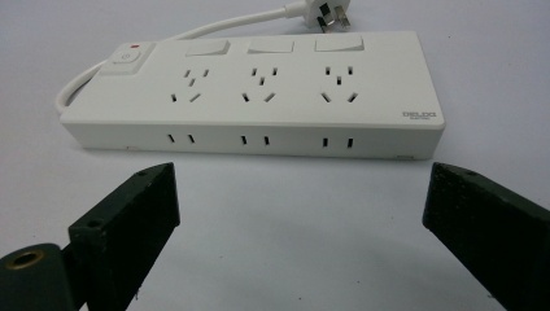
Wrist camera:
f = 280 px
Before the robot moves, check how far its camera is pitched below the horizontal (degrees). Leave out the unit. 52
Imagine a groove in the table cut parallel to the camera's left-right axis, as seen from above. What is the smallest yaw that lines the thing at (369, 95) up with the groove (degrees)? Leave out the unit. 7
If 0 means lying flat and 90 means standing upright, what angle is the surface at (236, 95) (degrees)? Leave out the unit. 1
